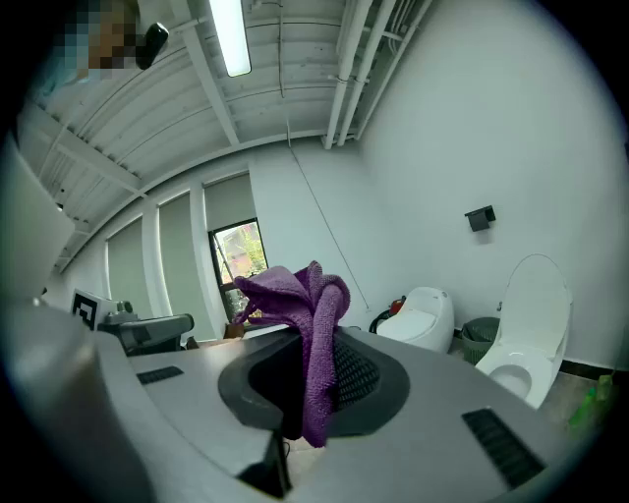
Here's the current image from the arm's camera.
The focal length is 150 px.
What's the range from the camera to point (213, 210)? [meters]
Roughly 1.765 meters from the viewpoint.
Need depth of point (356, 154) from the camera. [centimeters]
189.6 centimeters from the camera.
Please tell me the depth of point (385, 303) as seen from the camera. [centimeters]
It's about 165.9 centimeters away.
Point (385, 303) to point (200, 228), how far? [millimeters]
Straight line: 2491 millimeters.
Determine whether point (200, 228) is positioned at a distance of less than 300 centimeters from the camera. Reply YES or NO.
YES
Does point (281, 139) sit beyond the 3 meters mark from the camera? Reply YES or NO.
NO
